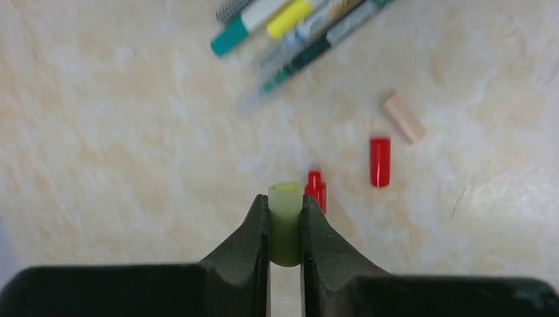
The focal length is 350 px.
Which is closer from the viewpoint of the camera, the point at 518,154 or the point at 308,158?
the point at 518,154

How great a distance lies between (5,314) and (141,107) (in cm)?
27.9

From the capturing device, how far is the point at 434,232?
0.721 feet

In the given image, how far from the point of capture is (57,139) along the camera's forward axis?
1.153 feet

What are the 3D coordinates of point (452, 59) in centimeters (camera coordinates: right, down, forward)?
(9.4, -5.4, 18.4)

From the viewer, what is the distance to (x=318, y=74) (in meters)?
0.217

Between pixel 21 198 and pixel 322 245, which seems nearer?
pixel 322 245

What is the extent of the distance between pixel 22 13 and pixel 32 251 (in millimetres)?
304

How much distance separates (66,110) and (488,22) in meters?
0.349

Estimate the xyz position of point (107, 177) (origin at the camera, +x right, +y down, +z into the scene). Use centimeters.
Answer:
(-16.8, 1.9, 33.9)

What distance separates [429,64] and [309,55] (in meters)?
0.068

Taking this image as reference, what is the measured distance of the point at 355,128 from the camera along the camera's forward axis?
21.9cm

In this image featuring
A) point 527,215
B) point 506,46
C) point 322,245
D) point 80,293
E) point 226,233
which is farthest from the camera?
point 226,233

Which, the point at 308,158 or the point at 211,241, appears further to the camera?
the point at 211,241

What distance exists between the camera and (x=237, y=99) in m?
0.248

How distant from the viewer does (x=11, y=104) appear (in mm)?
366

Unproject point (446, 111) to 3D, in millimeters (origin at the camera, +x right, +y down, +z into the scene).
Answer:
(95, -27, 193)

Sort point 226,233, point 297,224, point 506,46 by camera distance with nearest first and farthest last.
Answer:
point 297,224 → point 506,46 → point 226,233

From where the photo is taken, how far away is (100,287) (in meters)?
0.033

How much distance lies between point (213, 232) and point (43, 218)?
25.1 cm

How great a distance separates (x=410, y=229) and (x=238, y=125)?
0.459ft

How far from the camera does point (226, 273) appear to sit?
0.231ft

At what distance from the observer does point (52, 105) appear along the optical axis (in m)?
0.337
